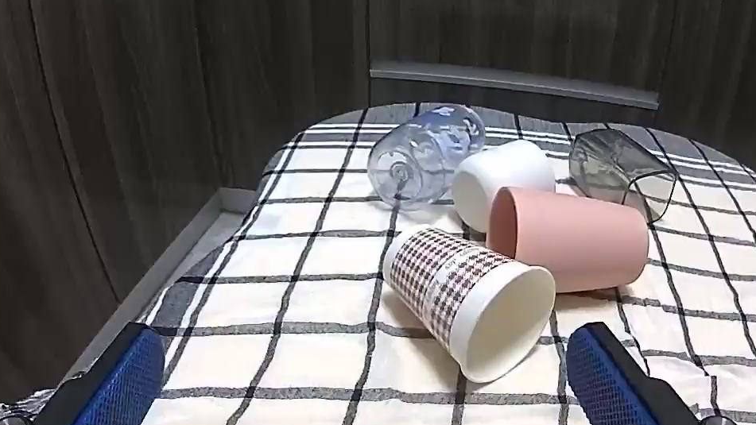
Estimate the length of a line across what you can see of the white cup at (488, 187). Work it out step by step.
True span ≈ 8.6 cm
Endpoints: (455, 209), (544, 152)
Span in pixels = √((544 − 455)² + (209 − 152)²) = 106 px
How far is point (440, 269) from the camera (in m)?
0.27
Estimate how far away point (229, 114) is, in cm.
108.7
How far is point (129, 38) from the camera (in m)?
0.78
